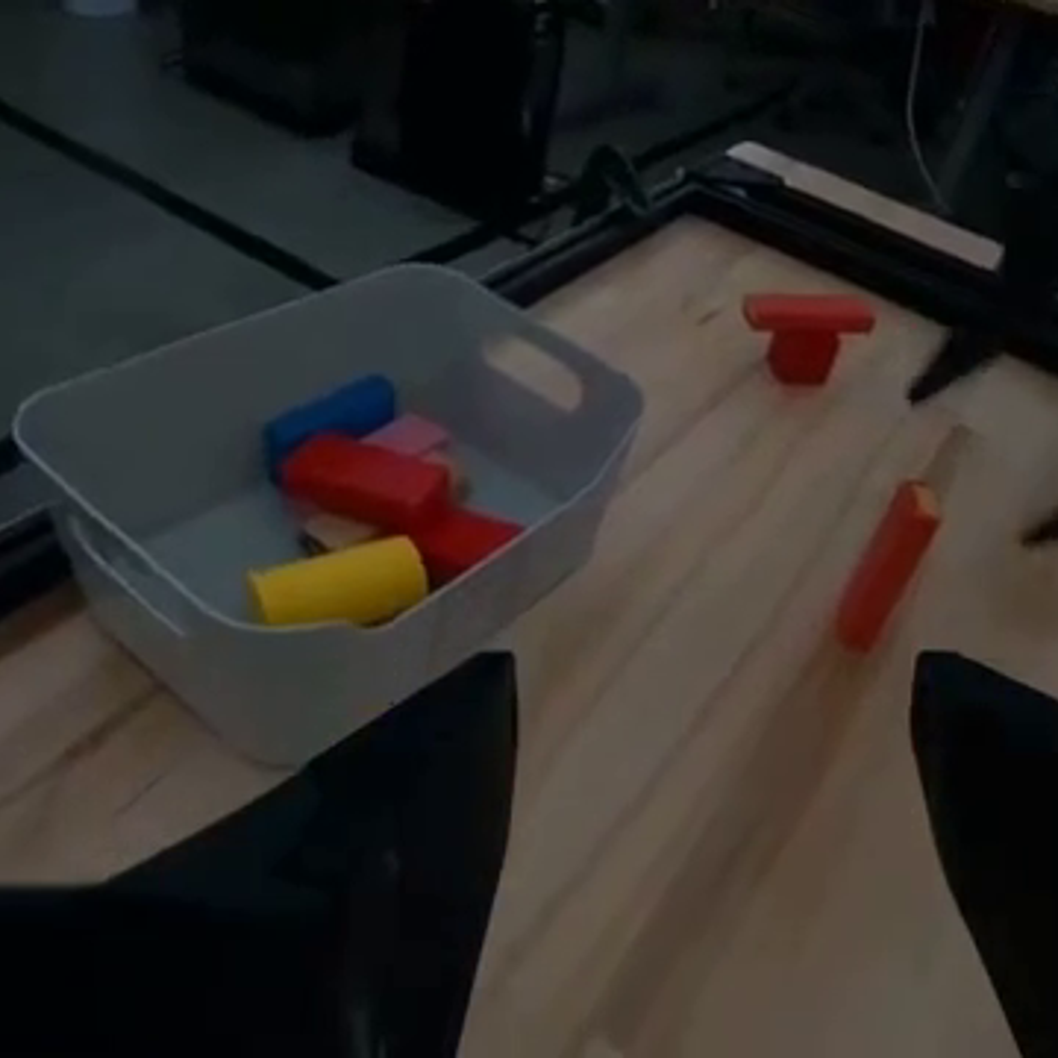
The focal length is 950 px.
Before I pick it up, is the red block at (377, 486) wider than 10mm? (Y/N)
Y
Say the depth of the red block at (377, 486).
It's 38.1cm away.
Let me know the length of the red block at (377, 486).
Around 6.7cm long.
